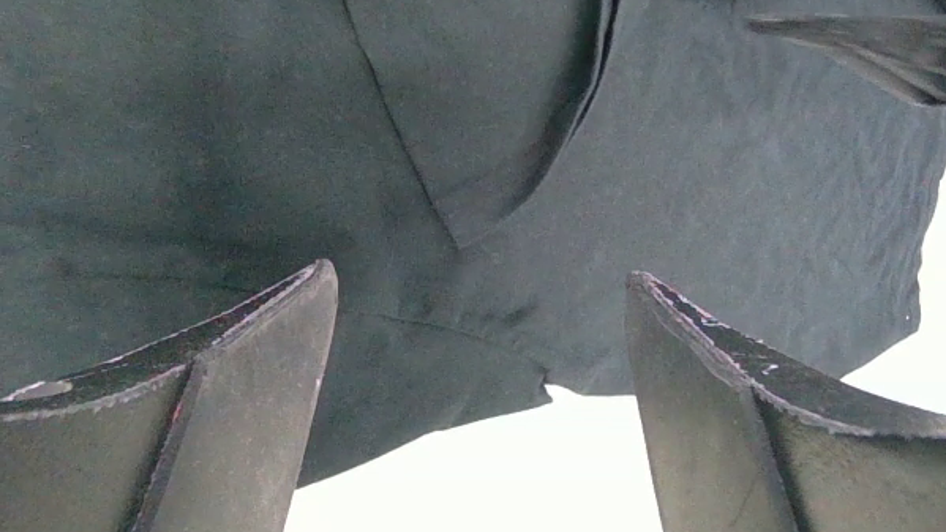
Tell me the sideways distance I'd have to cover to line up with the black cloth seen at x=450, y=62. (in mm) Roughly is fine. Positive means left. 15
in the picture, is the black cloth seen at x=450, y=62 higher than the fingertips yes
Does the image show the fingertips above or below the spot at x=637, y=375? above
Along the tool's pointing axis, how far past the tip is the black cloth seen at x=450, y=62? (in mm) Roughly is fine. 110
